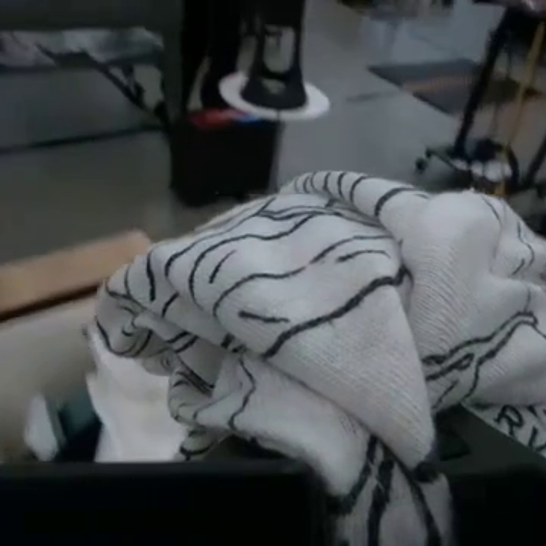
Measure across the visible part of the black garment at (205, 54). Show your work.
Real span ≈ 27.2 cm
Edge pixels: (182, 54), (236, 55)
Span in pixels = √((236 − 182)² + (55 − 54)²) = 54 px
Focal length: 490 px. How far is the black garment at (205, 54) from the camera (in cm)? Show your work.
Depth = focal length × real span ÷ span in pixels = 490 × 27.2 ÷ 54 = 246.8 cm
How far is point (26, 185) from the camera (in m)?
2.210
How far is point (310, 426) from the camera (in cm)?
6.7
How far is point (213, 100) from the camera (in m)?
2.529
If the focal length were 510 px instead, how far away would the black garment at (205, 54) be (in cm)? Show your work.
Depth = focal length × real span ÷ span in pixels = 510 × 27.2 ÷ 54 = 256.9 cm
